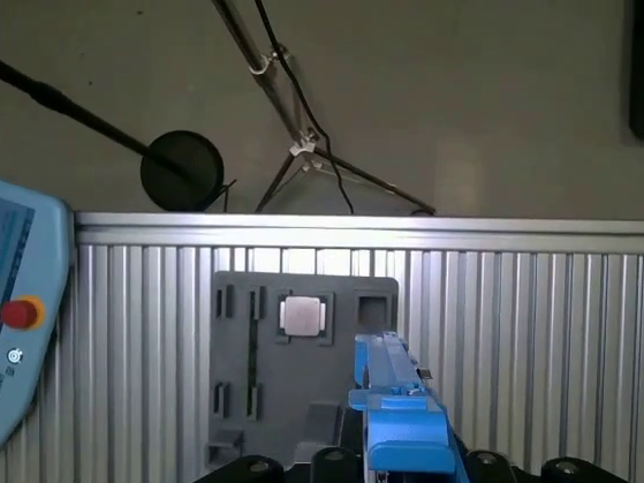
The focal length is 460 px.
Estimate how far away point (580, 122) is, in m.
1.311
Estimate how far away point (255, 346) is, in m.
0.502
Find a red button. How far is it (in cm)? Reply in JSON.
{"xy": [19, 314], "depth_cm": 45.6}
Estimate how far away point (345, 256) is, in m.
0.509
